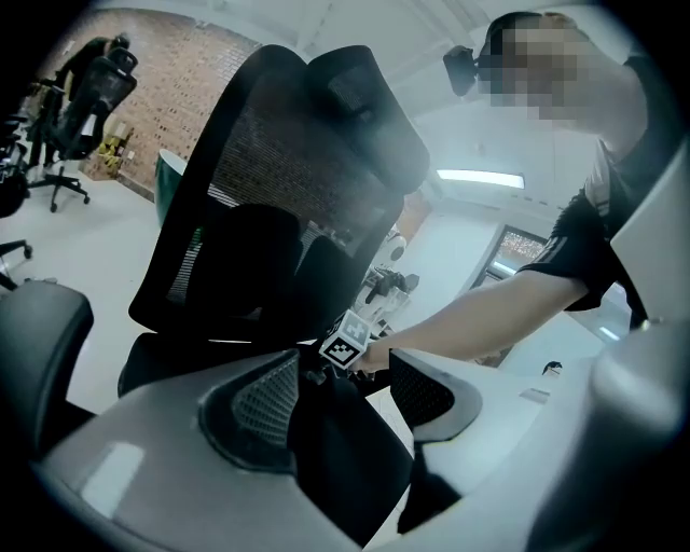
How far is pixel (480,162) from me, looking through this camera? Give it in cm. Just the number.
158.4

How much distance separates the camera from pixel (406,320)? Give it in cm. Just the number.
250.0

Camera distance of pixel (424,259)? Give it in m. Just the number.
2.704

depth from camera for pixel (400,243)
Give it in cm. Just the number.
163.2

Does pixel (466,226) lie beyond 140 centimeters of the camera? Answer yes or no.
Yes

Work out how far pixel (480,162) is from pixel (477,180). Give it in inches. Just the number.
16.3

